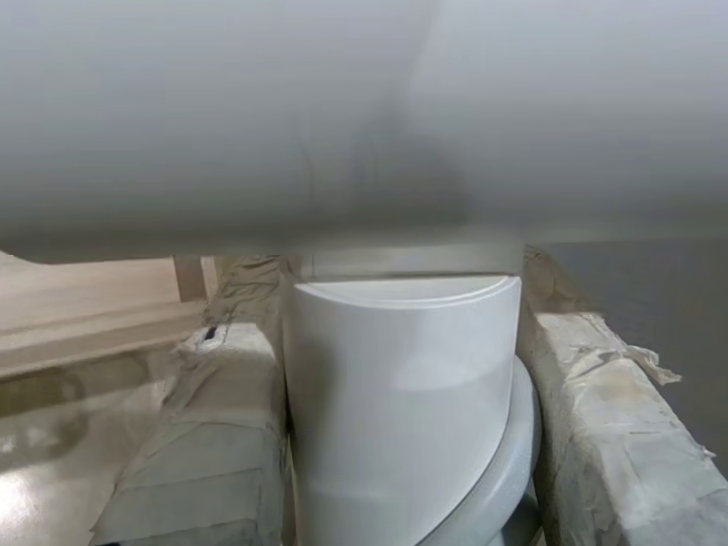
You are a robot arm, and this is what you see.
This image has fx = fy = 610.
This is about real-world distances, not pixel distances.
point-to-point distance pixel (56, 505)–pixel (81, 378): 21 centimetres.
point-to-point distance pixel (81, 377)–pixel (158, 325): 39 centimetres.
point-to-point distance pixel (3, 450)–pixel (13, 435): 3 centimetres.
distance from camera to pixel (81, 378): 101 centimetres.
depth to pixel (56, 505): 97 centimetres.
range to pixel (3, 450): 94 centimetres.
